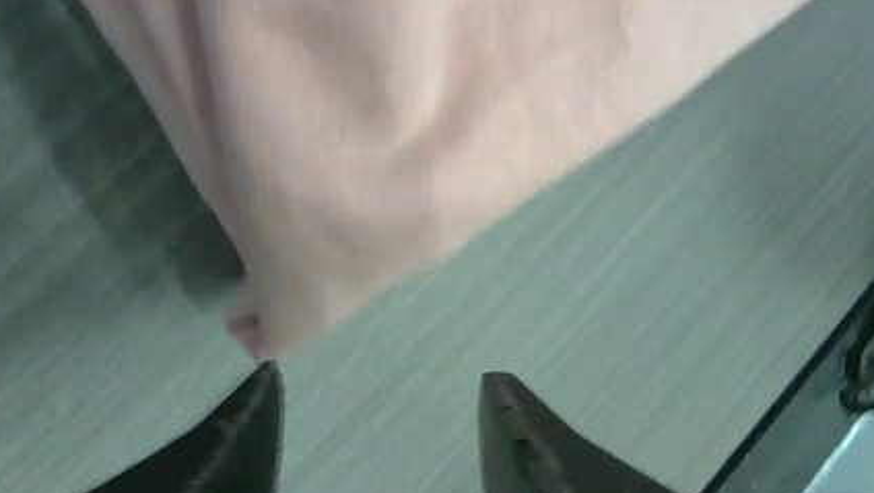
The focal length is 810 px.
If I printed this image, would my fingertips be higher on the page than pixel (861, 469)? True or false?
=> true
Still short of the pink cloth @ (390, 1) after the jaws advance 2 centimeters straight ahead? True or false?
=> true
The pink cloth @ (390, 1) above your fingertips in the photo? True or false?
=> true
